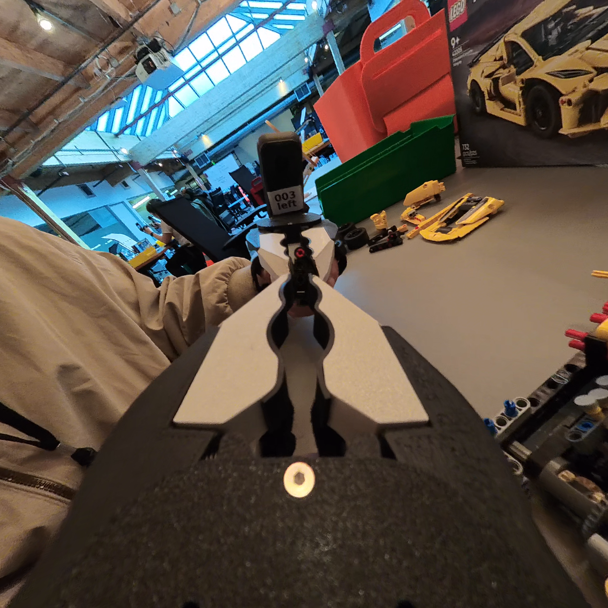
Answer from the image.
**Report the depth value at the car box at <533, 82>.
A. 58 cm
B. 34 cm
C. 99 cm**
B. 34 cm

**Could you estimate how far the spot at pixel <153, 255> is from the camera?
A. 640 cm
B. 311 cm**
B. 311 cm

**Compare the depth of the green bin at <388, 174> and the spot at pixel <390, 355>; which is closer to the camera?
A. the spot at pixel <390, 355>
B. the green bin at <388, 174>**
A. the spot at pixel <390, 355>

**Judging from the image, how far is the green bin at <388, 174> from the car box at <533, 82>?
A. 13 cm
B. 23 cm**
B. 23 cm

**At what distance from the camera does the spot at pixel <584, 567> appear?
A. 1 cm
B. 11 cm
C. 5 cm
D. 3 cm**
B. 11 cm

**depth of the spot at pixel <549, 374>
A. 8 cm
B. 38 cm
C. 17 cm**
C. 17 cm

**Distance from the spot at pixel <153, 255> to the red case at <395, 85>?
A. 604 cm
B. 324 cm**
B. 324 cm

**Need to know how much deeper the spot at pixel <370, 125> is than the spot at pixel <572, 191>.
A. 8 cm
B. 4 cm
C. 37 cm
D. 17 cm**
C. 37 cm

